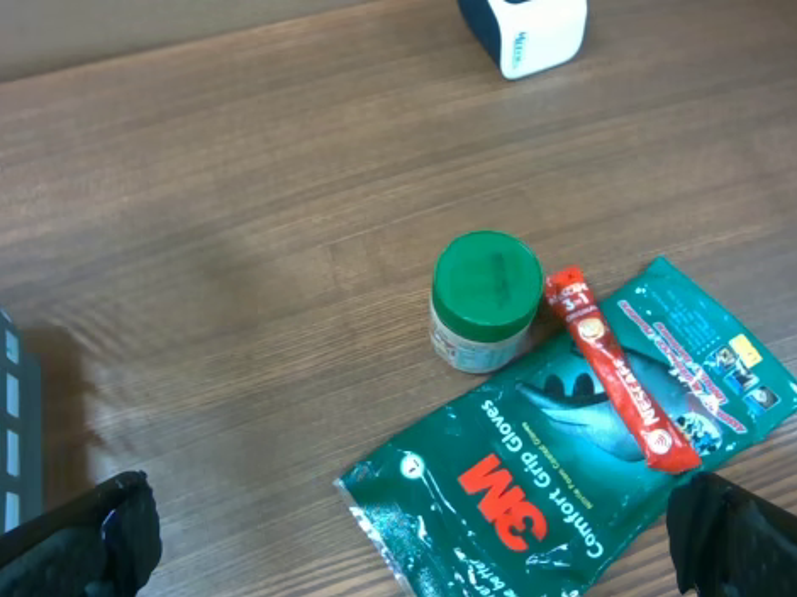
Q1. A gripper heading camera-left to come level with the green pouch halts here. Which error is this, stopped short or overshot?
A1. Overshot.

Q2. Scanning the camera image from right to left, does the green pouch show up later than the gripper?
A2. No.

